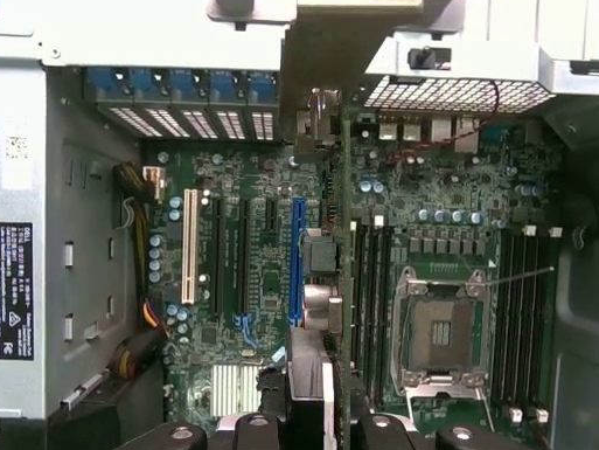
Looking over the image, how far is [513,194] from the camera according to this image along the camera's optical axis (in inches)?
14.40

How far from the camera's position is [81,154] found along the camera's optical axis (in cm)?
24.6

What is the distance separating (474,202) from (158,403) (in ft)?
0.930

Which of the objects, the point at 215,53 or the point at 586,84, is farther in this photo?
the point at 586,84

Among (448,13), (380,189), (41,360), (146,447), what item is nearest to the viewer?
(146,447)

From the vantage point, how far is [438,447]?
101 mm

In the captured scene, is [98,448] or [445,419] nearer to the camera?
[98,448]

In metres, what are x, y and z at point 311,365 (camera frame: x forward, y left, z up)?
(0.126, -0.003, -0.039)

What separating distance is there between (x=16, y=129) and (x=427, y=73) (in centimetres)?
18.9

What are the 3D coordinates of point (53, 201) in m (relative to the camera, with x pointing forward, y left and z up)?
(0.216, 0.118, 0.011)

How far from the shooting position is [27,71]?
0.680 ft

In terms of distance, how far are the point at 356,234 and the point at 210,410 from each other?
0.586 ft

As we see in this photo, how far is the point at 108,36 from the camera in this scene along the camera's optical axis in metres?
0.205

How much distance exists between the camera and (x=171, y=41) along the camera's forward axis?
207 millimetres

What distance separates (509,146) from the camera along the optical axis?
14.37 inches

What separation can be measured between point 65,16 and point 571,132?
1.246ft

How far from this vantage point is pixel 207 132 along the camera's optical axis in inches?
12.74

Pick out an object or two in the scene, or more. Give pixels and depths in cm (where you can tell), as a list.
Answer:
- motherboard [251, 318]: 35.4 cm
- processor socket [439, 334]: 36.0 cm
- gpu [340, 318]
